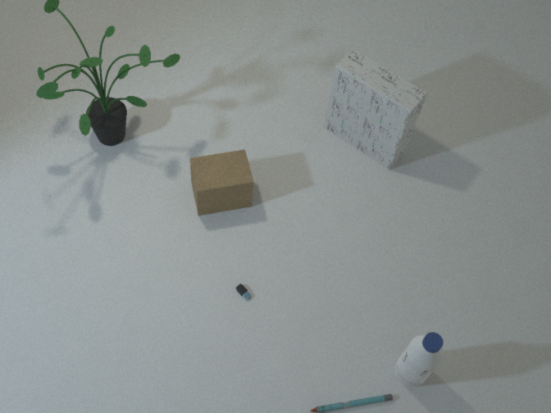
Which one's further back, the point at (368,286) or the bottle at (420,359)?
I think the point at (368,286).
depth from camera for the box at (221,182)
The camera is 1.3 meters from the box at (221,182).
So how far is the point at (368,286) from the bottle at (420,359)?
About 0.2 meters apart.
What is the distance between the camera and the pen at (352,403)?
About 1.2 meters.
What depth would a depth sensor at the camera report for the point at (352,60)?
Around 1.3 meters.
Range to the point at (235,355)?
About 1.2 meters from the camera.
i need the depth for the point at (249,195)
Its depth is about 1.3 meters.
